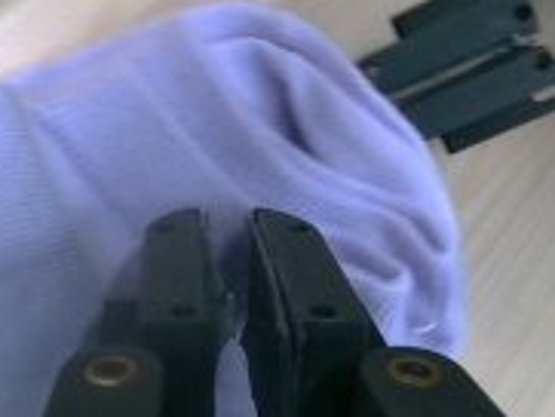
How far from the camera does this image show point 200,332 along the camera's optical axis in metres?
0.074

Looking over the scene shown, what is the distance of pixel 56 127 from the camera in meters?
0.099

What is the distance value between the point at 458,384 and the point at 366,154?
0.052 metres

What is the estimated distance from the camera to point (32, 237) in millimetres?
92

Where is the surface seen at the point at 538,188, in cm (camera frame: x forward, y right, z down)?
(19.1, 6.8, -0.5)

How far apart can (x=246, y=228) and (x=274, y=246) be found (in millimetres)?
12

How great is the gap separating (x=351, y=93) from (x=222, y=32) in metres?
0.024

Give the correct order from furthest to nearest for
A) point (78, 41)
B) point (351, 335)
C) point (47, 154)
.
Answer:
point (78, 41) → point (47, 154) → point (351, 335)

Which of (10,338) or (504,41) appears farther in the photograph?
(504,41)

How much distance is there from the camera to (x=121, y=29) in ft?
0.426

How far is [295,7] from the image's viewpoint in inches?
6.06

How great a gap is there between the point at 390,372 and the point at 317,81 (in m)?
0.056

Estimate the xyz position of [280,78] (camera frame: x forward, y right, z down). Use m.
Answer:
(0.113, 0.000, -0.022)

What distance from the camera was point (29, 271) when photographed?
9.2 centimetres

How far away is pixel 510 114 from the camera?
13.3 cm

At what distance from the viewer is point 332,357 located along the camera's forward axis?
75mm

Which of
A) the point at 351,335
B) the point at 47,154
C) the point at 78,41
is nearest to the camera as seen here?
the point at 351,335

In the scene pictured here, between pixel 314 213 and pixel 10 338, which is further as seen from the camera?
pixel 314 213

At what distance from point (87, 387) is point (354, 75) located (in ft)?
0.226

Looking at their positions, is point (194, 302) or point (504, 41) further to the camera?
point (504, 41)

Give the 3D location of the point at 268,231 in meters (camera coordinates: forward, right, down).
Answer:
(0.095, -0.002, 0.003)

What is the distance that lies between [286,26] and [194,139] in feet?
0.083

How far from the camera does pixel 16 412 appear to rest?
90mm
